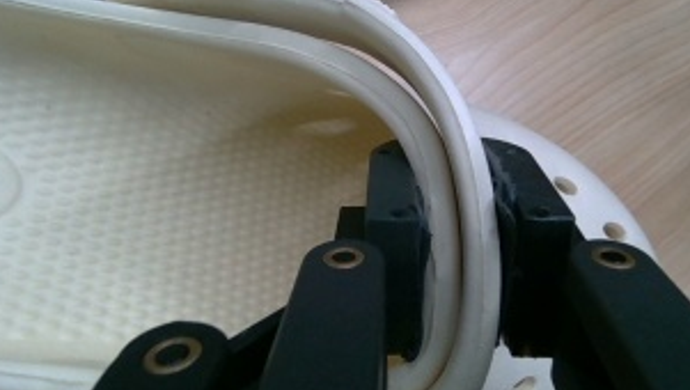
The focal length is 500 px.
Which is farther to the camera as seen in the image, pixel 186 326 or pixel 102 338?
pixel 102 338

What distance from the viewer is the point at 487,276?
81 mm

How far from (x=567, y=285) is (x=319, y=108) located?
7.9 cm

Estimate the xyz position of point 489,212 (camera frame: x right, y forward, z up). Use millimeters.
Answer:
(25, 84, -3)

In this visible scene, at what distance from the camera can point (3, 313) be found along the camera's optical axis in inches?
4.28

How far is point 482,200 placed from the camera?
84 mm

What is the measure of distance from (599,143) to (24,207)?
0.846 feet

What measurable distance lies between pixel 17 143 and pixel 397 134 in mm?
89

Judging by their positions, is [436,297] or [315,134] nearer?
[436,297]

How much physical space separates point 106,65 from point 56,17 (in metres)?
0.017

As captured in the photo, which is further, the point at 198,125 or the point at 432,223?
the point at 198,125

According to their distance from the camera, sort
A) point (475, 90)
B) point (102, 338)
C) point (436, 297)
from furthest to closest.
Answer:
point (475, 90) > point (102, 338) > point (436, 297)

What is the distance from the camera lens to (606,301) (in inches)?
2.41

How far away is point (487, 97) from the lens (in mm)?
254

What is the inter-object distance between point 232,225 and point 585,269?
9.0cm

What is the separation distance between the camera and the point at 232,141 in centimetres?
13.4

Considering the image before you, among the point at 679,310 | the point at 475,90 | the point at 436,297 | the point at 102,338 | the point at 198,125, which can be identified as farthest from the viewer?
the point at 475,90

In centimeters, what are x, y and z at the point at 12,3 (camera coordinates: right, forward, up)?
(-6.3, 9.9, 3.7)

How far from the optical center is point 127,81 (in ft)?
0.399

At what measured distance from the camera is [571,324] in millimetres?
71

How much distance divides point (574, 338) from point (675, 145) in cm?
26.3

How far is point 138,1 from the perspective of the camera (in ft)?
0.328

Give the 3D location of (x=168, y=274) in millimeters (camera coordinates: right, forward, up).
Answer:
(-41, 123, -19)
